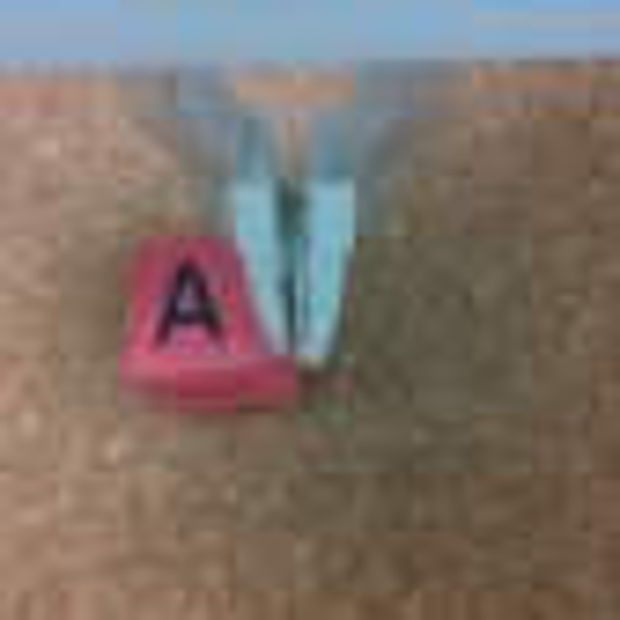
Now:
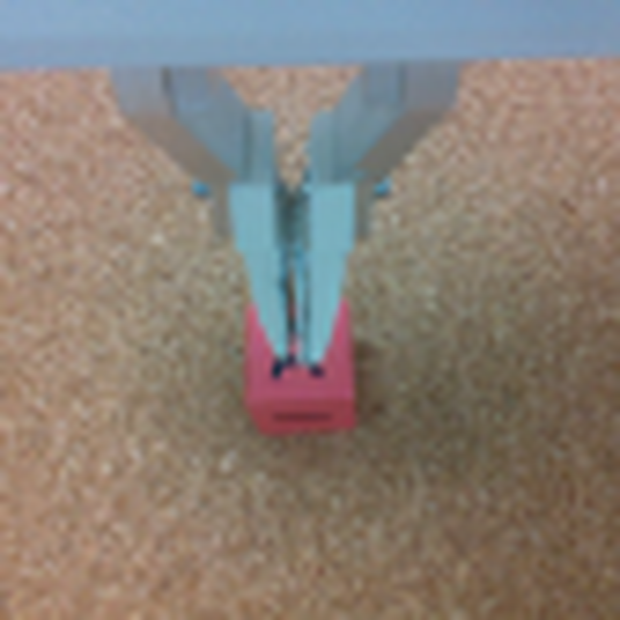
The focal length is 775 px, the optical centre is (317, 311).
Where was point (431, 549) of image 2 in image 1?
[377, 575]
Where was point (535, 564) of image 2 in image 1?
[513, 600]
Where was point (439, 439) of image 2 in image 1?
[397, 427]
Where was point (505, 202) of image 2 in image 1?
[503, 117]
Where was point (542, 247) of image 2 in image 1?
[547, 177]
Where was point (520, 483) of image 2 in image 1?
[499, 490]
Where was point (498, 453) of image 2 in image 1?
[473, 449]
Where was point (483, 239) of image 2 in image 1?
[471, 165]
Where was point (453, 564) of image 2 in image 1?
[405, 596]
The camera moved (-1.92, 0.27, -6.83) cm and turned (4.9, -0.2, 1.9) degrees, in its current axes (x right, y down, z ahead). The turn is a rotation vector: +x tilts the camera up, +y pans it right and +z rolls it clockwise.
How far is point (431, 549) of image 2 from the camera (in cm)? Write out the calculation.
In image 1: (377, 575)
Lens distortion: small
Without the rotation = (377, 575) rotated by (-4.9, 0.2, -1.9) degrees = (392, 649)
Parallax in y = 649 - 549 = 100 px
Pixels from centre = 649 - 311 = 338 px
Depth = (focal length × move down - pixels from centre × move ahead) / parallax = (775 × 0.27 - 338 × (-6.83)) / 100 = (209.25 - (-2308.54)) / 100 = 2517.79 / 100 = 25.2 cm
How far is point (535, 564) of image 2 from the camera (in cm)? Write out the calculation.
In image 1: (513, 600)
Lens distortion: small
Without the rotation = (513, 600) rotated by (-4.9, 0.2, -1.9) degrees = (534, 671)
Parallax in y = 671 - 564 = 107 px
Pixels from centre = 671 - 311 = 360 px
Depth = (focal length × move down - pixels from centre × move ahead) / parallax = (775 × 0.27 - 360 × (-6.83)) / 107 = (209.25 - (-2458.8)) / 107 = 2668.05 / 107 = 24.9 cm
